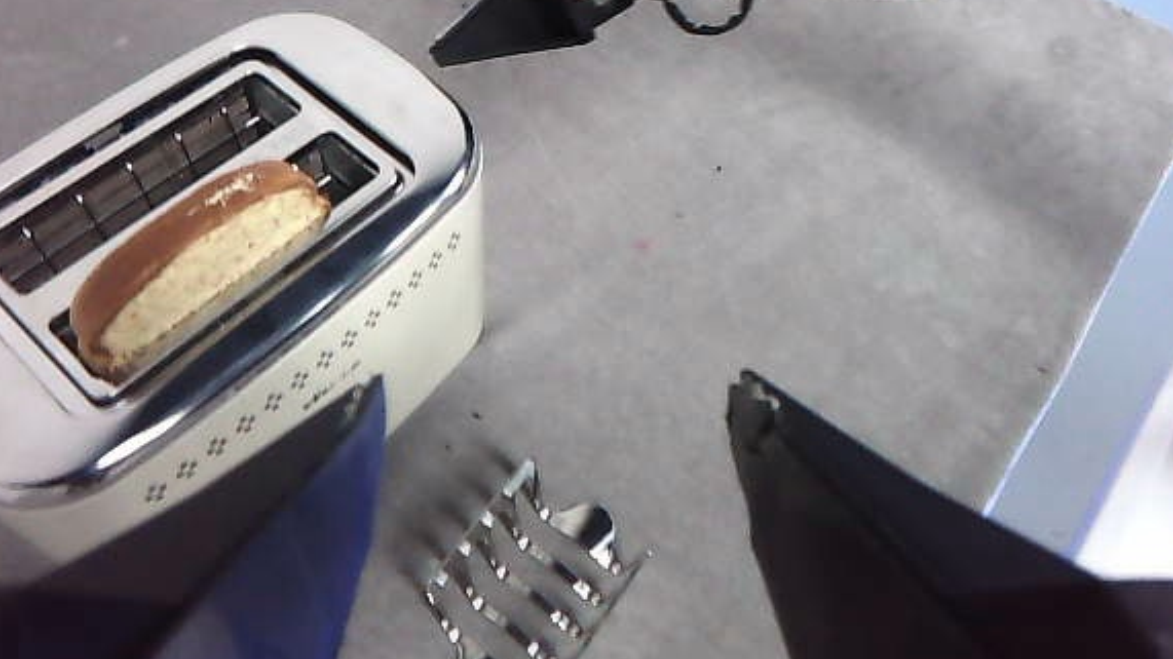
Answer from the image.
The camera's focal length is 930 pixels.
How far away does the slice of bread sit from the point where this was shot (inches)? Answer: 13.4
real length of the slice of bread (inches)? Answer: 3.8
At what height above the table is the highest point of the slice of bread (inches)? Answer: 9.2
